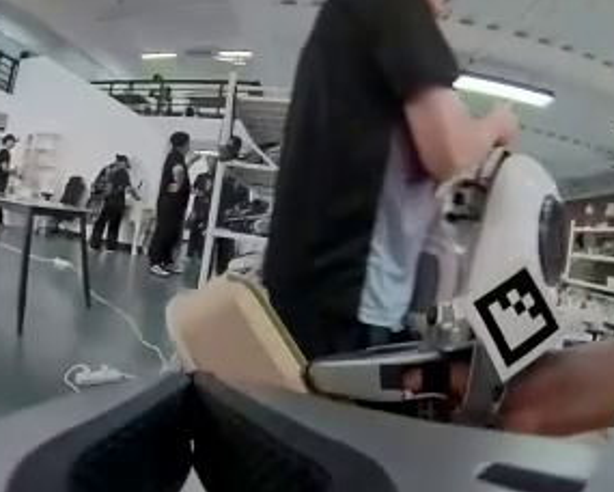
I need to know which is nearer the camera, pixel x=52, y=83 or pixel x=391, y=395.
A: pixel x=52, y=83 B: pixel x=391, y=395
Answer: B
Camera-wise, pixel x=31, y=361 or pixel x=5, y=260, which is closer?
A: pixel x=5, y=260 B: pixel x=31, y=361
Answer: B
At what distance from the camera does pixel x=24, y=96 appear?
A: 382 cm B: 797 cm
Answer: A
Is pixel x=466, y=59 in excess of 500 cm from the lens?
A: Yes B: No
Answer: B
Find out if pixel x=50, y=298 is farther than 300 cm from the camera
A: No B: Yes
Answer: A
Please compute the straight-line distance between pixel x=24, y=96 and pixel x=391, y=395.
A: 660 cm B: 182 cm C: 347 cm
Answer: A
